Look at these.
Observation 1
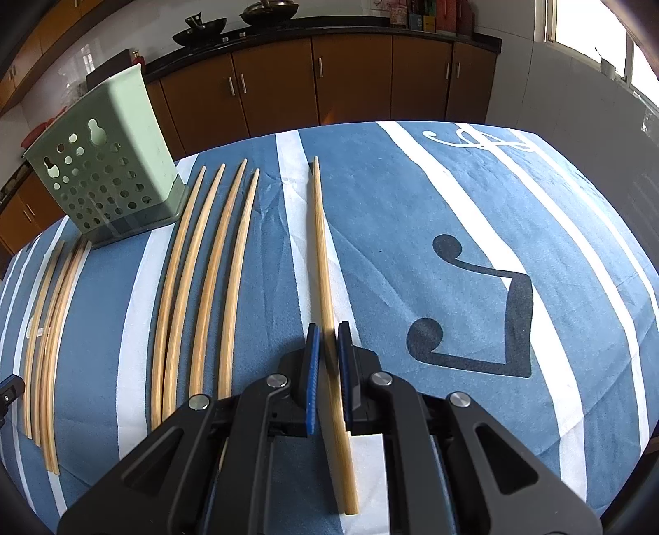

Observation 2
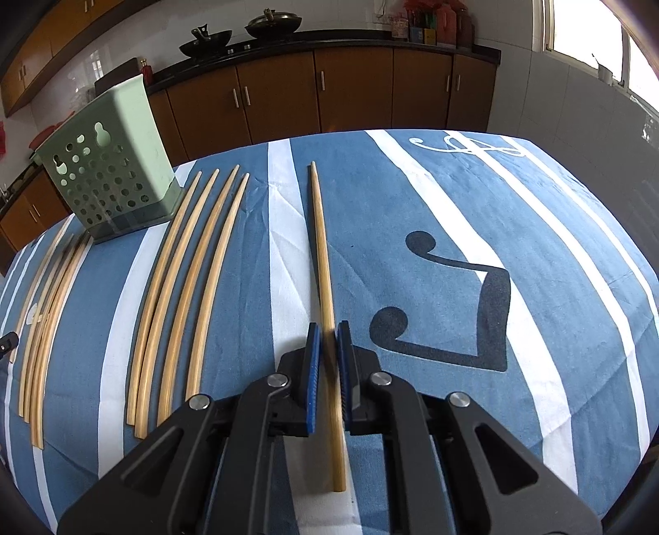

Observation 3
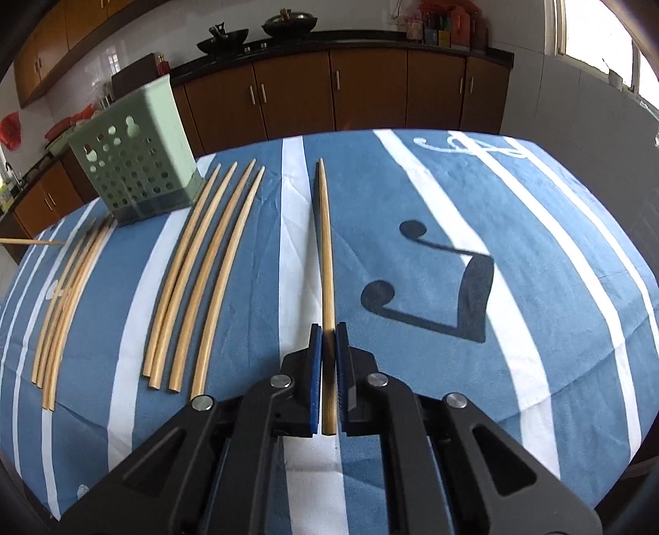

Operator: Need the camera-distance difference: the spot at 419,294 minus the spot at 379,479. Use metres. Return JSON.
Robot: {"answer_m": 0.065}
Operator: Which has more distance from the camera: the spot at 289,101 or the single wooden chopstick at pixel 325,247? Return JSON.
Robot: {"answer": "spot at 289,101"}
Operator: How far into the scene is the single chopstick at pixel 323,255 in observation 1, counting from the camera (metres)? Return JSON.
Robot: {"answer_m": 0.159}
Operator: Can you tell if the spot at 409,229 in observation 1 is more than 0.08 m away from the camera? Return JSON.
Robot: {"answer": true}
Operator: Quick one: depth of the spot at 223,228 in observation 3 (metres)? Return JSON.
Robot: {"answer_m": 0.204}
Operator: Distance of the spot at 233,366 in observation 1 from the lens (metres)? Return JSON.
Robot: {"answer_m": 0.121}
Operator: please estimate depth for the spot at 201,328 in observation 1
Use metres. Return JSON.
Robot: {"answer_m": 0.129}
